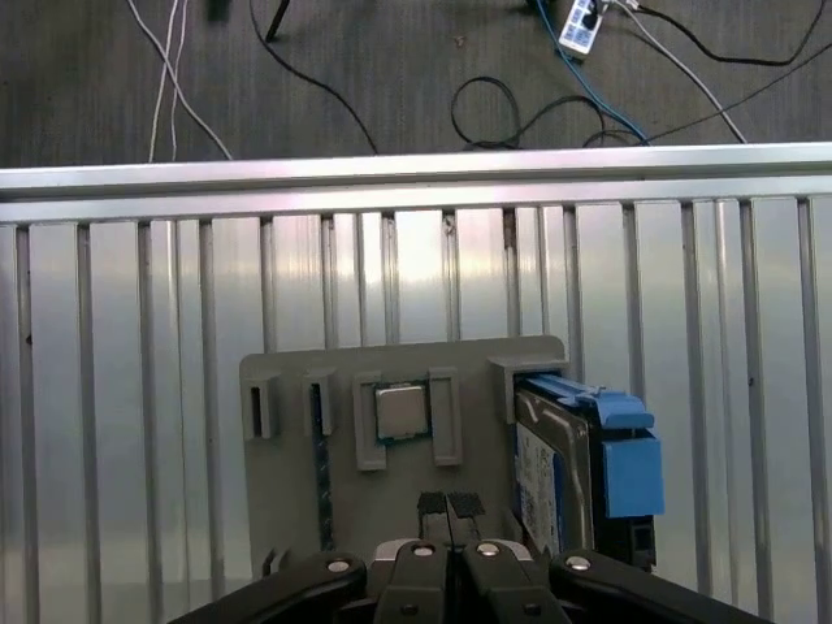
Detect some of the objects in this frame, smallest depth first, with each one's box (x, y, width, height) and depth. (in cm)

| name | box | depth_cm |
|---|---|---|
| silver CPU chip | [376, 384, 53, 58] | 31.8 |
| white power strip | [559, 0, 48, 60] | 118.2 |
| black cable | [451, 75, 160, 75] | 119.6 |

